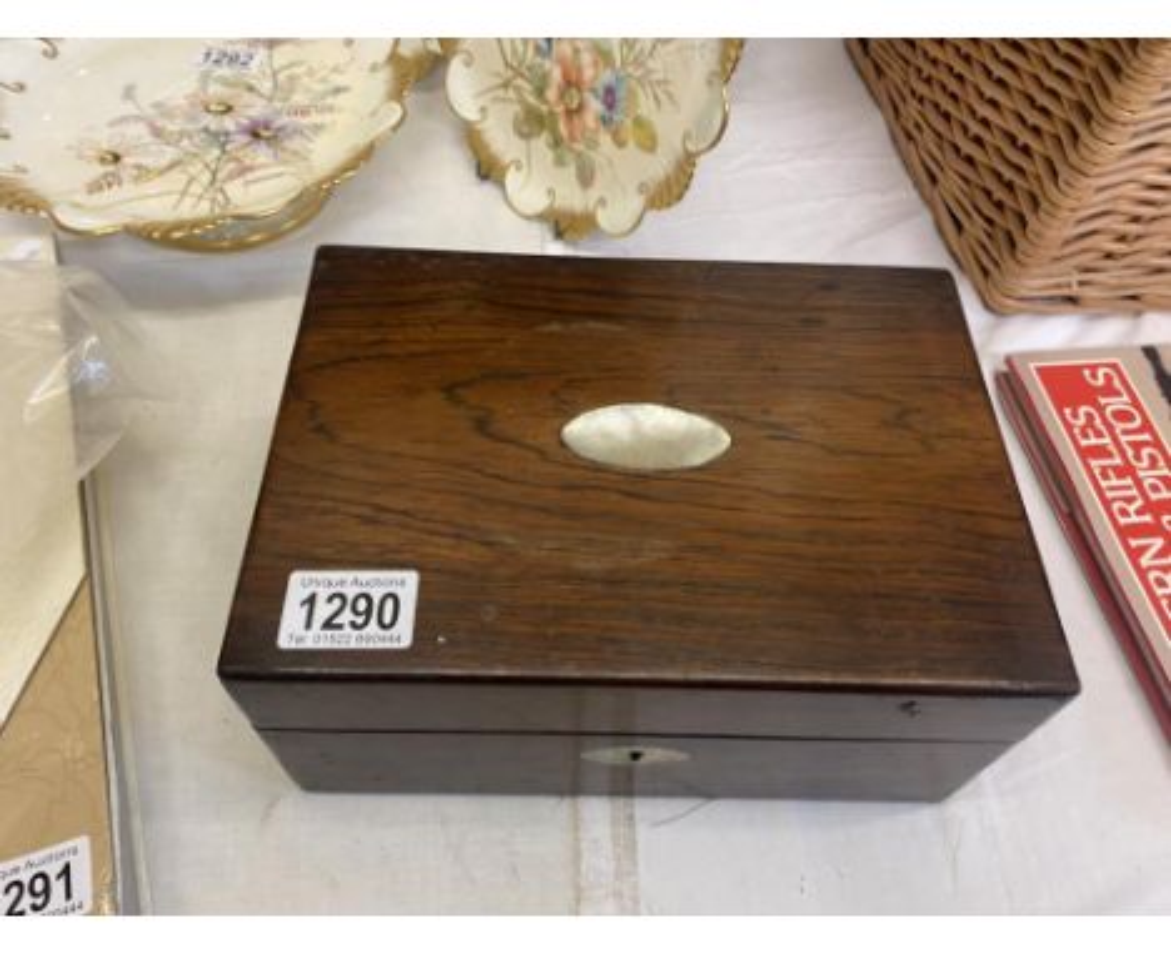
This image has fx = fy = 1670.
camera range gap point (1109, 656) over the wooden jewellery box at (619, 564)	0.114m
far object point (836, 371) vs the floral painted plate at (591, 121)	the floral painted plate at (591, 121)
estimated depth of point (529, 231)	0.842m
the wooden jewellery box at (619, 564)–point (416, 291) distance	0.159m
